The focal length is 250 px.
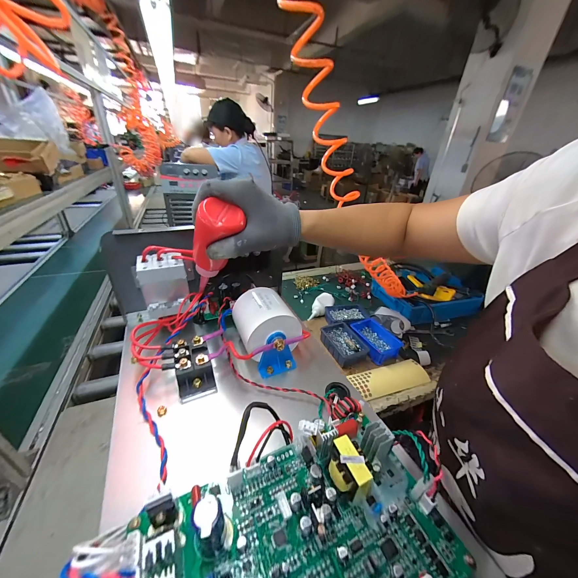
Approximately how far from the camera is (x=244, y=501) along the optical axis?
0.183m

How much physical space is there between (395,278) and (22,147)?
135.3 cm

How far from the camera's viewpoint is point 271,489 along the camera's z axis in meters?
0.189

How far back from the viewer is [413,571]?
0.157 meters

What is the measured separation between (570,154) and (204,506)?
38.0cm

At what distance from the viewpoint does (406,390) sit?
0.674m

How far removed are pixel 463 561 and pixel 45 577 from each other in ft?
1.935

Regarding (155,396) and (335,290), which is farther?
(335,290)

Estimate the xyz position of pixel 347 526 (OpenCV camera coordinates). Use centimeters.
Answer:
(4.1, 16.9, 17.4)

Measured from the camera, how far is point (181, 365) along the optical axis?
0.276m

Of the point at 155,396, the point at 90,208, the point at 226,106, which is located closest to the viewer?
the point at 155,396

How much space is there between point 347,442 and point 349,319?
0.680m

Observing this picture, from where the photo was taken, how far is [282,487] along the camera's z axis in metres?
0.191

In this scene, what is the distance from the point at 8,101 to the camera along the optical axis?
1.199 metres

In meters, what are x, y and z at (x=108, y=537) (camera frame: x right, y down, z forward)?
(-0.118, 0.162, 0.160)

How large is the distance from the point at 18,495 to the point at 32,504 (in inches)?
1.56

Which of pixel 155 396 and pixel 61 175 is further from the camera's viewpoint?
pixel 61 175

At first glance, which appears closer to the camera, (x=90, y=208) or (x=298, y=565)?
(x=298, y=565)

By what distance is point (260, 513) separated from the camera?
0.582ft

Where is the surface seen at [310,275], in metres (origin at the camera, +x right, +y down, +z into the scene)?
(0.107, -0.071, 1.247)

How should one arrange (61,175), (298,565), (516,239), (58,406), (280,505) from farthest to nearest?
(61,175) > (58,406) > (516,239) > (280,505) > (298,565)

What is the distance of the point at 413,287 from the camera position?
3.463 feet

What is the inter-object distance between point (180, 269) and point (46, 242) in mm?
1786
